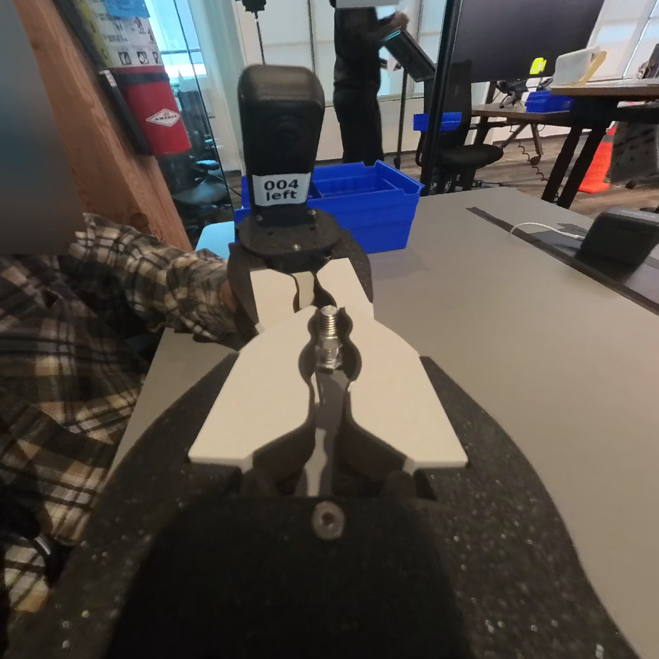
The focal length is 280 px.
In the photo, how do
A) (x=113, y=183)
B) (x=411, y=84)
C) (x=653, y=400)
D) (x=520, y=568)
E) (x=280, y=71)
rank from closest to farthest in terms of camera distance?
(x=520, y=568) → (x=280, y=71) → (x=653, y=400) → (x=113, y=183) → (x=411, y=84)

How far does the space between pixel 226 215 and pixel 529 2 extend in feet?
12.824

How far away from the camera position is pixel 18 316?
218 mm

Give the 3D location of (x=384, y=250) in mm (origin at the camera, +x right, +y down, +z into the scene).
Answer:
(94, -136, 477)

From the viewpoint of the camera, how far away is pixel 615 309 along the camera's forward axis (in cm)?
33.1

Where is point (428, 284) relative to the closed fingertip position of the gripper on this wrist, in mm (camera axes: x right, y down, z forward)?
(142, -56, 254)

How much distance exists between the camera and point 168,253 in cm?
34.0

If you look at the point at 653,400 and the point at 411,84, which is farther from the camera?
the point at 411,84

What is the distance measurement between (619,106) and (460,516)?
2.478m

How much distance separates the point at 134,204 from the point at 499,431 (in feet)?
2.478

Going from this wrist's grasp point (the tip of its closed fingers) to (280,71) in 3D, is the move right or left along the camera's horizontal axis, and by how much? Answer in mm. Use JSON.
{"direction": "left", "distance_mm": 25}

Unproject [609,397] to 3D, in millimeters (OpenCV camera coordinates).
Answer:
(246, 60, 243)

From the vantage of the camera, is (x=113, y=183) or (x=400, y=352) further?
(x=113, y=183)

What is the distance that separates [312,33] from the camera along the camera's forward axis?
3674 millimetres

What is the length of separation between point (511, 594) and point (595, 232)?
555 millimetres

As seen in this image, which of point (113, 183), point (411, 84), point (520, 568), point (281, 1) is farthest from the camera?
point (411, 84)

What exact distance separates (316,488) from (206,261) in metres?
0.257

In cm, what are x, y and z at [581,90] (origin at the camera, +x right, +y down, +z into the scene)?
(133.7, -126.9, 146.6)

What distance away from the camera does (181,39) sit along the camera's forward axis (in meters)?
3.294

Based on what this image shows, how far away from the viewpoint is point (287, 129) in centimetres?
15.3

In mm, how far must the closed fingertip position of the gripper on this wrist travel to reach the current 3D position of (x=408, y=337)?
196

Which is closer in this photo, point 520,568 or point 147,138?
point 520,568

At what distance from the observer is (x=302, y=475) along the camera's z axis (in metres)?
0.212

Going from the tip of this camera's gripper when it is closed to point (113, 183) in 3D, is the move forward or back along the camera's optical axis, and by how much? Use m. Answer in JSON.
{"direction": "forward", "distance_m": 0.420}

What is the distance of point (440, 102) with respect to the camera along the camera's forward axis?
3.418 feet

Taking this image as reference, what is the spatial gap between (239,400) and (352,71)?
1.876 metres

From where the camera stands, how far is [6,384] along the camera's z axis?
196 millimetres
